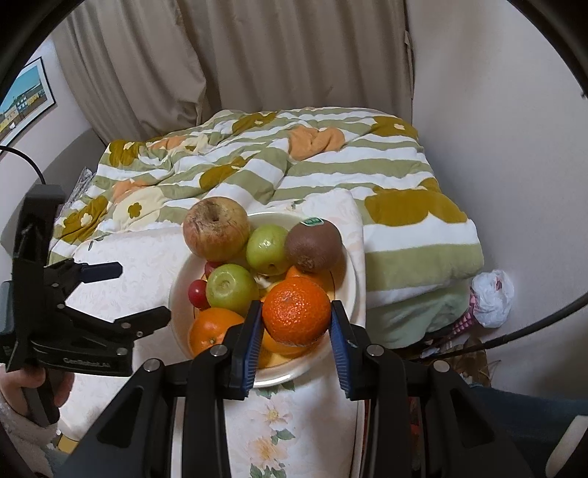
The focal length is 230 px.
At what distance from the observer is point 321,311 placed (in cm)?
10.4

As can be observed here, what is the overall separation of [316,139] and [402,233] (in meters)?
0.52

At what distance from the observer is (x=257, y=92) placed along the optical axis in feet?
3.56

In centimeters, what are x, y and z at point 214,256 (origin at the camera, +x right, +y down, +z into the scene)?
(-8.1, 0.5, 21.6)

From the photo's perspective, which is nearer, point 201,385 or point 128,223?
point 201,385

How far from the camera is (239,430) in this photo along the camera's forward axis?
0.533 ft

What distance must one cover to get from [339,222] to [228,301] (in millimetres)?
166

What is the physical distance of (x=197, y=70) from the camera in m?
0.82

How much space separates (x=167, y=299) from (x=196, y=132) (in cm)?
107.7

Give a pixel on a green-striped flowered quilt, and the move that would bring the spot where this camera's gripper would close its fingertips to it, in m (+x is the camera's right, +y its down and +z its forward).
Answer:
[386,177], offset (0.270, -0.255, 0.473)

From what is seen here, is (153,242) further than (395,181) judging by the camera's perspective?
No

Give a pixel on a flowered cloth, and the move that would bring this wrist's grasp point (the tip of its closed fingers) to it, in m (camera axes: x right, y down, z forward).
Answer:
[276,423], offset (-0.018, 0.123, 0.035)

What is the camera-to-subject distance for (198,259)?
26.2 centimetres

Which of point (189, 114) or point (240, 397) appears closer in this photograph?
point (240, 397)

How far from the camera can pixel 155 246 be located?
32.6 cm

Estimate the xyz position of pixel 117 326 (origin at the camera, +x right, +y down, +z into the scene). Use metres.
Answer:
(-0.119, 0.050, 0.111)

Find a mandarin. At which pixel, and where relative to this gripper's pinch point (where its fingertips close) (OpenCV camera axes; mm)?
(296,311), offset (0, -9, -29)

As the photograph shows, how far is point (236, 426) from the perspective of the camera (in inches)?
6.49

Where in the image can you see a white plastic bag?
(491, 298)

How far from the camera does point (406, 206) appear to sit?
0.41m

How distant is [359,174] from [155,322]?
2.087ft
